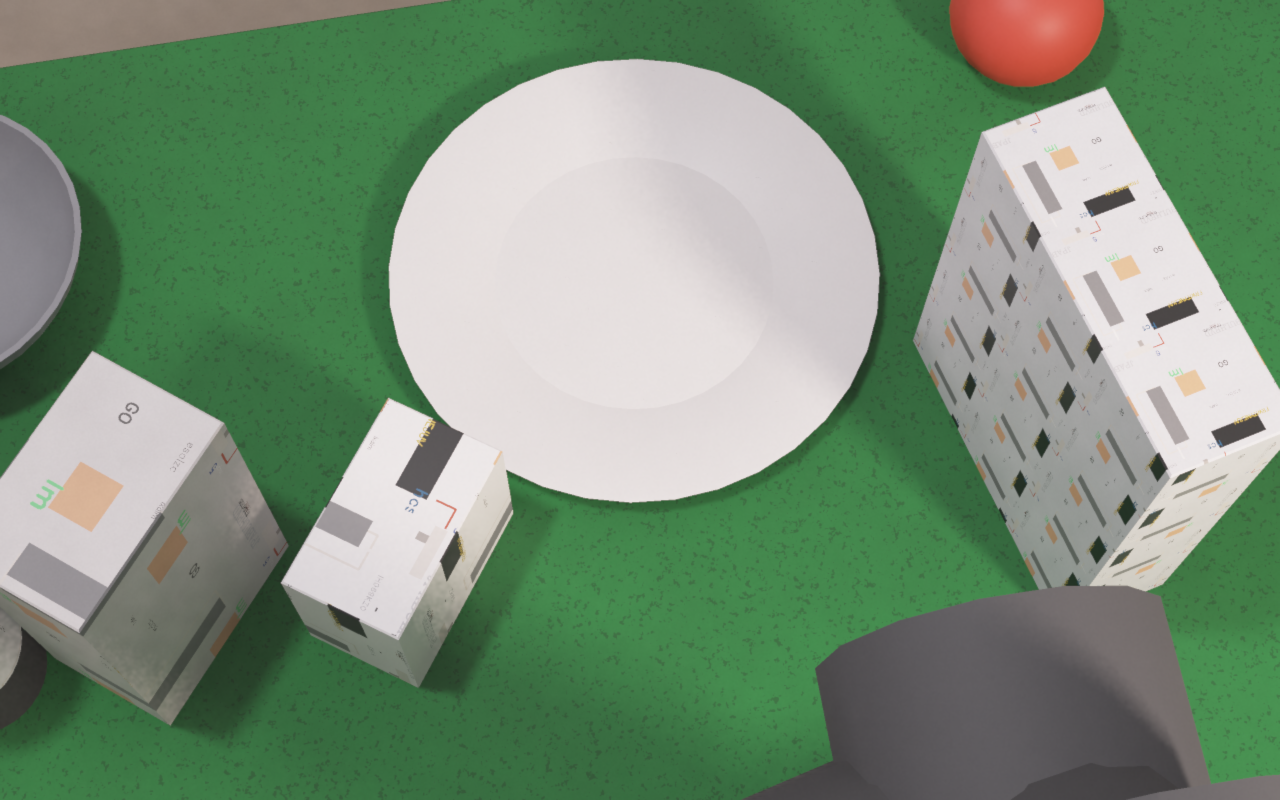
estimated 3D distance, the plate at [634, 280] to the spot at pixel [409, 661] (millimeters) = 225
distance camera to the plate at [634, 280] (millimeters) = 949
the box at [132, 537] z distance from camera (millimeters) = 740
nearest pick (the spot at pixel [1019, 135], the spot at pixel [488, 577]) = spot at pixel [1019, 135]
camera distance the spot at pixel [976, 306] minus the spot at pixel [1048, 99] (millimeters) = -157
